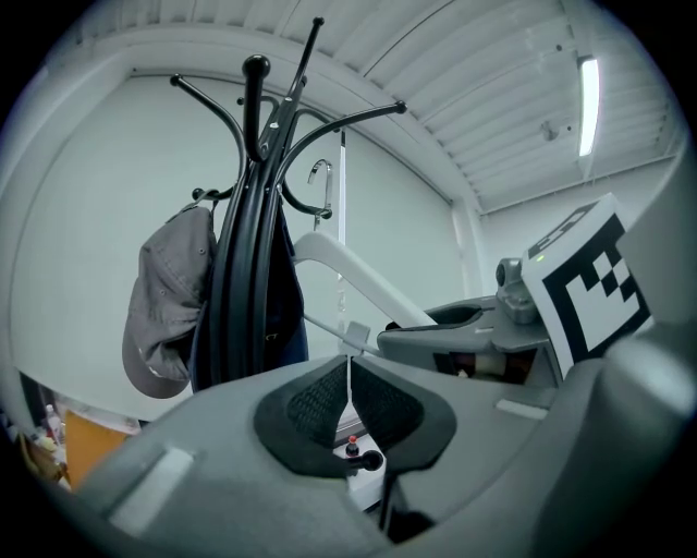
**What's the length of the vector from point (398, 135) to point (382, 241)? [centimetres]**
107.4 centimetres

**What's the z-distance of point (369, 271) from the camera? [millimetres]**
167 millimetres

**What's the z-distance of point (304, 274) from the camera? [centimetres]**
66.1 centimetres

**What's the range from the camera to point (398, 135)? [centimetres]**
115.8 centimetres

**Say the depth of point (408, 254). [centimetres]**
114.4 centimetres

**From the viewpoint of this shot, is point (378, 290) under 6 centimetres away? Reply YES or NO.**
NO

